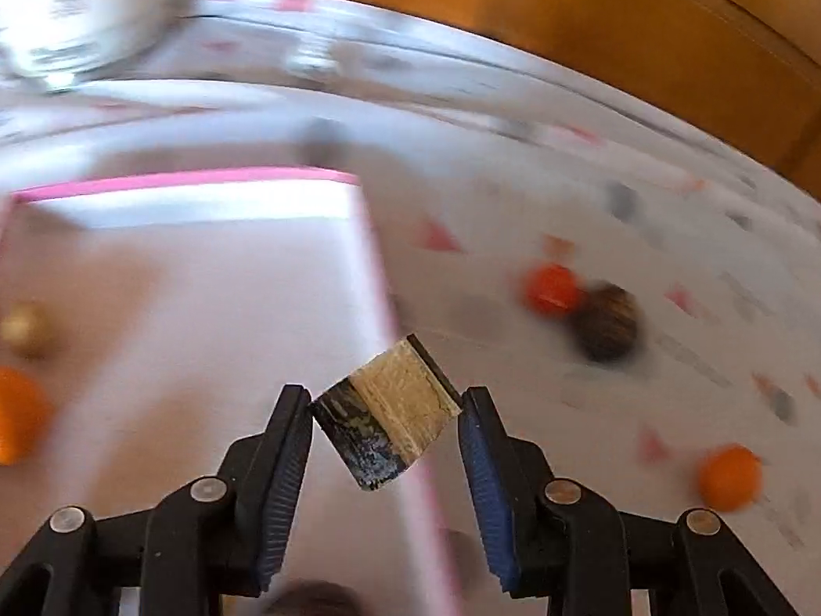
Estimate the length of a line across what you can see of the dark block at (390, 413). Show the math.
Actual span ~ 3.0 cm
Endpoints: (336, 451), (445, 376)
Span in pixels = sqrt((445 - 336)**2 + (451 - 376)**2) = 132 px
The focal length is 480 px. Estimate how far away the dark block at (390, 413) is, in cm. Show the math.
Depth = focal length * actual span / span in pixels = 480 * 3.0 / 132 = 10.9 cm
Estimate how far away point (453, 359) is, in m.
0.224
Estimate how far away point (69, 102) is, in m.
0.277
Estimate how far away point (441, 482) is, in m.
0.186
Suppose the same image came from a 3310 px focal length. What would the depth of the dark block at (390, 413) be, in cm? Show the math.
Depth = focal length * actual span / span in pixels = 3310 * 3.0 / 132 = 75.2 cm
